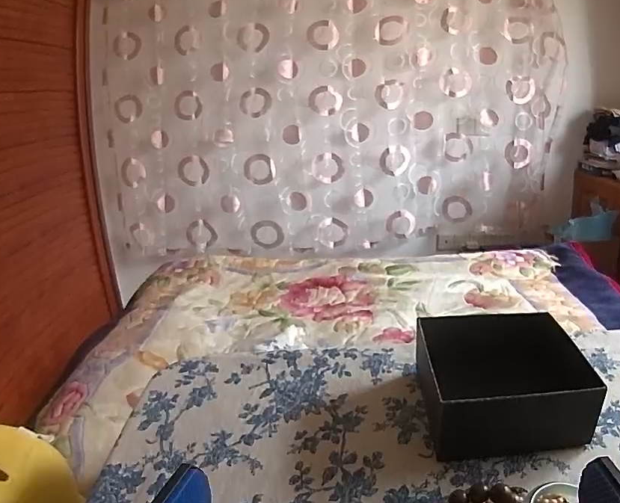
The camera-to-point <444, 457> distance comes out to 0.30 m.
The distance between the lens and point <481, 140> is 2.12 m.
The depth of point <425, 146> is 2.16 m.
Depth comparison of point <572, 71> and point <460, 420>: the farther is point <572, 71>.
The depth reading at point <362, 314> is 1.21 m.
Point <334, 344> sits 1.05 m from the camera.
